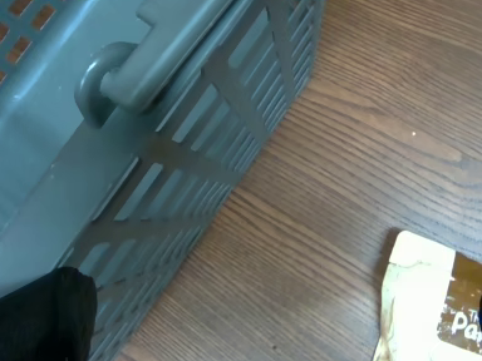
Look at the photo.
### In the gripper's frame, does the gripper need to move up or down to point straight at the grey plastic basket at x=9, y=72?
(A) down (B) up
(A) down

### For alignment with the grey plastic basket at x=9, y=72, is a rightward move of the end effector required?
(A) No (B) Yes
(A) No

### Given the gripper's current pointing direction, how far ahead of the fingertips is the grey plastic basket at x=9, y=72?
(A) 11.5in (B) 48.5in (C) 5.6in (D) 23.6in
(A) 11.5in

